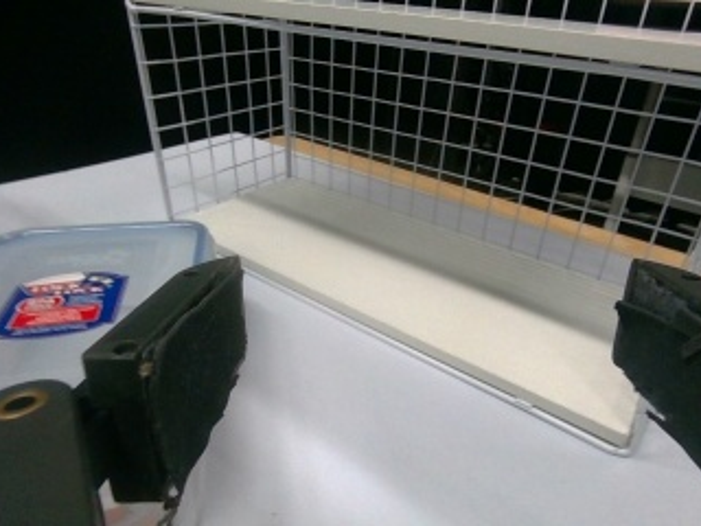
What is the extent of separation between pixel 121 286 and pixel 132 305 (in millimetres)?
21

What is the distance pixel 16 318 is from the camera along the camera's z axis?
8.82 inches

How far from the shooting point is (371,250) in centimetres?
40.3

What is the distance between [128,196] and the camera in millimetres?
515

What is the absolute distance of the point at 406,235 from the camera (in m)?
0.432

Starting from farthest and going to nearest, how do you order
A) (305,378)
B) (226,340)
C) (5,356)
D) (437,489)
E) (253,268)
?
(253,268) → (305,378) → (437,489) → (5,356) → (226,340)

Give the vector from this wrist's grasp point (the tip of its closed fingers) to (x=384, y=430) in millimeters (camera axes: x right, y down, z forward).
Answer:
(2, 85, 148)

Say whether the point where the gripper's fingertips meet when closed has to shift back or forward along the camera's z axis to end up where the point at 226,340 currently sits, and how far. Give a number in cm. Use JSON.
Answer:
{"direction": "back", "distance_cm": 2.8}

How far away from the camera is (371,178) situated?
559 mm

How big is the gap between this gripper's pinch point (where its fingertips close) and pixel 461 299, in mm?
244

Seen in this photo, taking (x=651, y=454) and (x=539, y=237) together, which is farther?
(x=539, y=237)

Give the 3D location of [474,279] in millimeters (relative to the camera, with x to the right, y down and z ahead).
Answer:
(97, 13, 368)

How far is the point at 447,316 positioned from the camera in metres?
0.327

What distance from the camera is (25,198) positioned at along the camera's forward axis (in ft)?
1.649

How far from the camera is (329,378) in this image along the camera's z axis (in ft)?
0.964

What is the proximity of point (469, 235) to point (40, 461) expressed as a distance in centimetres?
42.1

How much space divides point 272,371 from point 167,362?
23.9 cm

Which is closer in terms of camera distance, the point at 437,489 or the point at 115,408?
the point at 115,408

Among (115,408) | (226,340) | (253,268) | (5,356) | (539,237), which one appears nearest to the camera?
(115,408)

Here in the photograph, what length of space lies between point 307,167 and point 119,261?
335 millimetres

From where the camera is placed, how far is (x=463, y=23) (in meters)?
0.210

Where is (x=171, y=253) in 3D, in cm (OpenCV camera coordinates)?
(-10.3, -0.6, 28.4)

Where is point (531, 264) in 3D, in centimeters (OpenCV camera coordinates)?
(15.3, 0.1, 39.3)

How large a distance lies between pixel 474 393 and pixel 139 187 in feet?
1.414

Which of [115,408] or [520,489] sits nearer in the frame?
[115,408]

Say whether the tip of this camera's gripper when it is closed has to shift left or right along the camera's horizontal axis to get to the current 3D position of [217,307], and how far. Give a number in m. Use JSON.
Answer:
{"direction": "left", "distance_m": 0.038}

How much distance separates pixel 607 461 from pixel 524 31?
21.7cm
